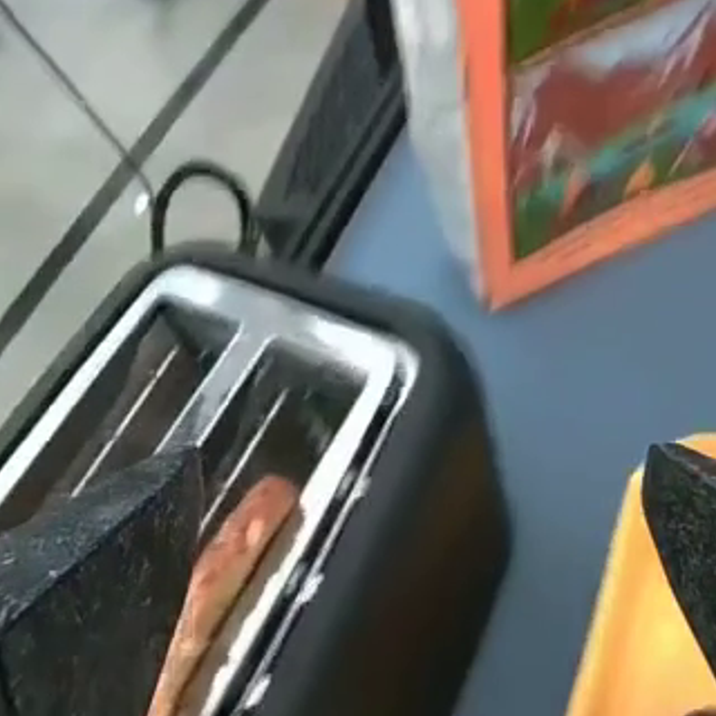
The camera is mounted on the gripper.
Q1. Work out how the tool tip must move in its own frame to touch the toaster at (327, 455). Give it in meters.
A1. 0.024 to the left, 0.040 down and 0.081 forward

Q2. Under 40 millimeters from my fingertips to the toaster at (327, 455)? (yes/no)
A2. No.

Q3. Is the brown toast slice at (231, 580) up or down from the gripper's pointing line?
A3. down

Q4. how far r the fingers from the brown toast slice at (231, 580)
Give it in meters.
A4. 0.094

